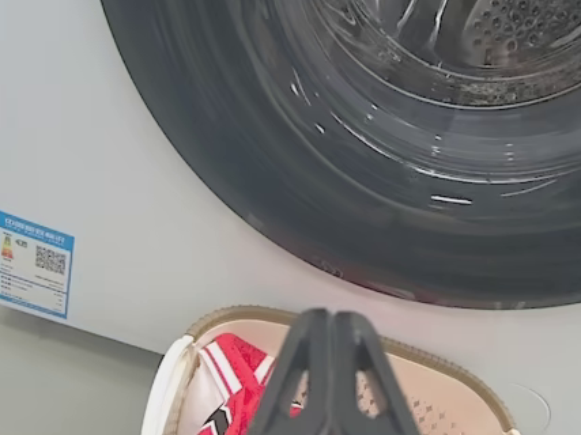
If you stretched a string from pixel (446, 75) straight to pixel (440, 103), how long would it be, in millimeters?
19 millimeters or so.

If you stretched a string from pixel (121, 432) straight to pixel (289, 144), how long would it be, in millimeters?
273 millimeters or so.

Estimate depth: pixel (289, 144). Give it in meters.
0.445 meters from the camera.

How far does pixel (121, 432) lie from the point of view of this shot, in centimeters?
Maybe 53.2 centimeters.

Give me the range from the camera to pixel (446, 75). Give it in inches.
17.4 inches.

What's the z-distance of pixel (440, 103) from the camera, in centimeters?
Roughly 44.9 centimeters.

